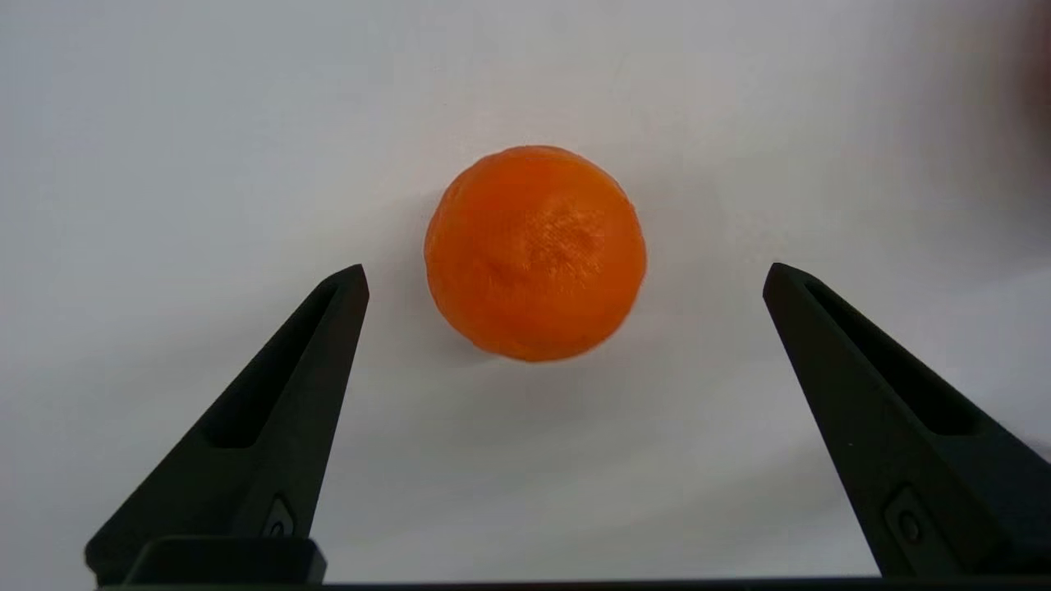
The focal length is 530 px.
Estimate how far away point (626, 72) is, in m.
0.211
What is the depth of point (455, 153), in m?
0.210
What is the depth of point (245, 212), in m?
0.207
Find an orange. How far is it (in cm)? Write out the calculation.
Position in the image: (534, 247)
Endpoints: (491, 352), (580, 156)
Apparent size = √((580 − 491)² + (352 − 156)²) = 215 px
Real size ≈ 6.5 cm
Distance = focal length × real size ÷ apparent size = 530 × 6.5 ÷ 215 = 16.0 cm
